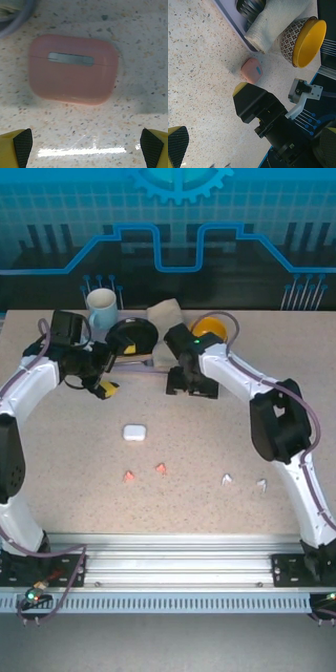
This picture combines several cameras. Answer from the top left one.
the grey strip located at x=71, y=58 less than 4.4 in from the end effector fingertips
yep
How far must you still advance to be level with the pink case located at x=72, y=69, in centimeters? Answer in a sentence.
The axial distance from the jaws to the pink case located at x=72, y=69 is 2.7 cm.
